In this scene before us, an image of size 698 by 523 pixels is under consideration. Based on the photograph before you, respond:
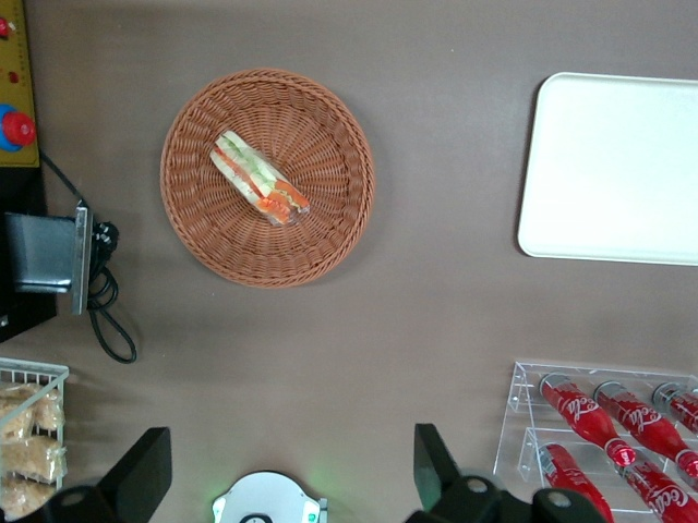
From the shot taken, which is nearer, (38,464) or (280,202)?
(280,202)

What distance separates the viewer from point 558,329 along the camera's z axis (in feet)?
2.20

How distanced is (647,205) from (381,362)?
470mm

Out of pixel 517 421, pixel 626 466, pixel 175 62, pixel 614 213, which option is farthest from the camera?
pixel 517 421

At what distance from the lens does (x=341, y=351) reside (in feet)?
2.22

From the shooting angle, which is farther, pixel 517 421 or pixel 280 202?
pixel 517 421

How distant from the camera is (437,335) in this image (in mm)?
671

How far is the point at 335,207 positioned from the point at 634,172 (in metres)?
0.45

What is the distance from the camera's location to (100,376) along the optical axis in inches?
26.86

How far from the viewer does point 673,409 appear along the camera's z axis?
64.5cm

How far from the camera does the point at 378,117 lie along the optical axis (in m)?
0.61

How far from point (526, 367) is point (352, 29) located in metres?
0.57

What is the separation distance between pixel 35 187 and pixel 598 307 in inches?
33.77

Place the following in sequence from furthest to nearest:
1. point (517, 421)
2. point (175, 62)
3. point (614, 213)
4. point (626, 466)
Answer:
point (517, 421) → point (614, 213) → point (175, 62) → point (626, 466)

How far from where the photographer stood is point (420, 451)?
0.14 m

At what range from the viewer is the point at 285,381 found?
2.251ft

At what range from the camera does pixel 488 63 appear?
590 millimetres

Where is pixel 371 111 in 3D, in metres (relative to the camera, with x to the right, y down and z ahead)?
(0.028, -0.223, 0.604)

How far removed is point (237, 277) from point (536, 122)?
48.0cm

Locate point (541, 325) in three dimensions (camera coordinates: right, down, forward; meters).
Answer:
(0.301, 0.092, 0.669)

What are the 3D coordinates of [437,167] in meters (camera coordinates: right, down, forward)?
(0.126, -0.147, 0.620)

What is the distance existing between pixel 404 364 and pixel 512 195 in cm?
31.0

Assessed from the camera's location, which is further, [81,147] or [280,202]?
[81,147]
